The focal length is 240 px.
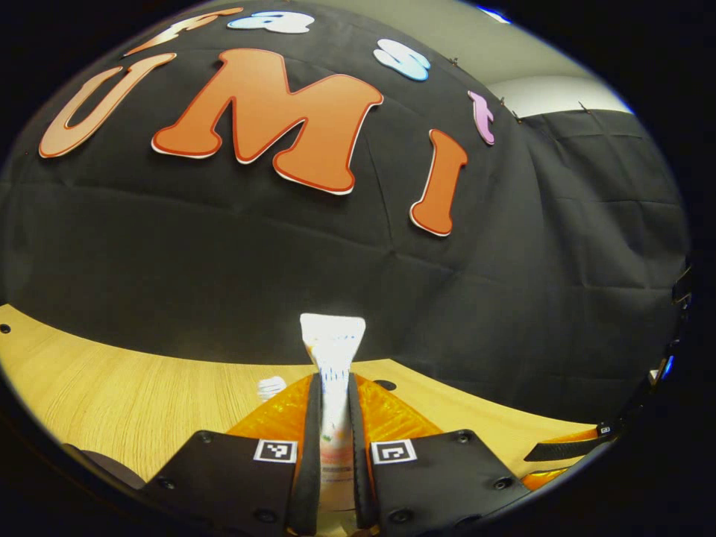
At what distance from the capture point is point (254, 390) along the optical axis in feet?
1.141

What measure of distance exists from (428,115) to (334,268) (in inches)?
21.92

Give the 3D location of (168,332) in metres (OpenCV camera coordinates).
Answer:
(-0.354, 0.135, 0.329)

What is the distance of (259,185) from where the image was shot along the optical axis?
36.9cm

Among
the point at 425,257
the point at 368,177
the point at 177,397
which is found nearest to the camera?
the point at 177,397

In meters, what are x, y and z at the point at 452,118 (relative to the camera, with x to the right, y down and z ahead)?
(0.321, -0.553, 0.588)

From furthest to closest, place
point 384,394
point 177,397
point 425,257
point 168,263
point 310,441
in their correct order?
point 425,257, point 168,263, point 177,397, point 384,394, point 310,441

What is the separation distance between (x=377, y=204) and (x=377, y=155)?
0.127m

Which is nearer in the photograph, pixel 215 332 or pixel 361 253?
pixel 215 332

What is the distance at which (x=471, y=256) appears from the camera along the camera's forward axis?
72.4 cm

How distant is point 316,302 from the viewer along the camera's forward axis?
1.601 feet

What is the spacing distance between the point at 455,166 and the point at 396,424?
0.731 meters

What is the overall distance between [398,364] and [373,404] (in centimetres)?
58.8

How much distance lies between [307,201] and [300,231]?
6.7 centimetres

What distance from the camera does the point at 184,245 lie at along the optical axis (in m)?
0.324

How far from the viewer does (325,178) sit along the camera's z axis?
424mm

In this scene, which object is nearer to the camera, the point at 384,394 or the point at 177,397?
the point at 384,394

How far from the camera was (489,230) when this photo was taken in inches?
28.91

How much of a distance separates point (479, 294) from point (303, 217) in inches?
23.86

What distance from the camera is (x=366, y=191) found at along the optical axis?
0.479 metres

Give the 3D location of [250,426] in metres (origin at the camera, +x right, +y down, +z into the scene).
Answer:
(-0.043, 0.075, 0.071)

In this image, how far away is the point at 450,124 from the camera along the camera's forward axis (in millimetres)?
586
